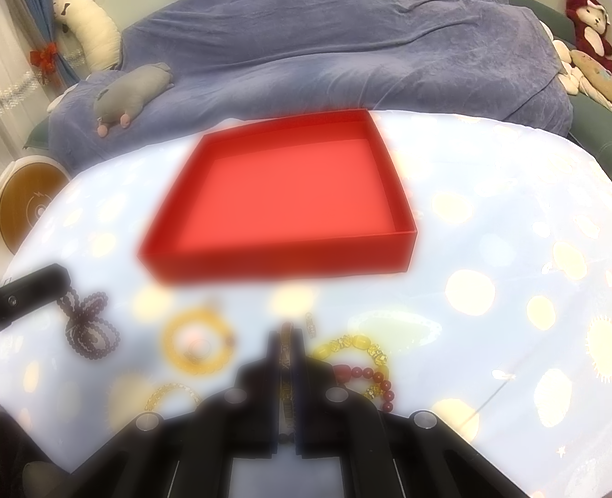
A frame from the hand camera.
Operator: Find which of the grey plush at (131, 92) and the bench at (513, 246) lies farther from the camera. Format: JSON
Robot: {"answer": "grey plush"}
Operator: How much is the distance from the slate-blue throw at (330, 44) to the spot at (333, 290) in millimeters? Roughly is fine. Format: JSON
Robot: {"answer_mm": 1183}
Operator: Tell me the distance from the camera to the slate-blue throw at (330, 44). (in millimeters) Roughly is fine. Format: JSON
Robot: {"answer_mm": 985}
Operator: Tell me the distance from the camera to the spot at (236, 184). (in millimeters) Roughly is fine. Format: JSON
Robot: {"answer_mm": 358}
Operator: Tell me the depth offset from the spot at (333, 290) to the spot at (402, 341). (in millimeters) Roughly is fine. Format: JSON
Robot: {"answer_mm": -38}
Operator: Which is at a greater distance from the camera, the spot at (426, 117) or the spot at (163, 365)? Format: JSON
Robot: {"answer": "spot at (426, 117)"}
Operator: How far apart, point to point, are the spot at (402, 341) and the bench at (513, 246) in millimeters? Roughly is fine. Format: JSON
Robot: {"answer_mm": 162}
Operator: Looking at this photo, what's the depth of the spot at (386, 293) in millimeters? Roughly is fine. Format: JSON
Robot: {"answer_mm": 226}
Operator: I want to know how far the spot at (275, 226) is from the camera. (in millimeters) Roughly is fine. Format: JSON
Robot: {"answer_mm": 296}
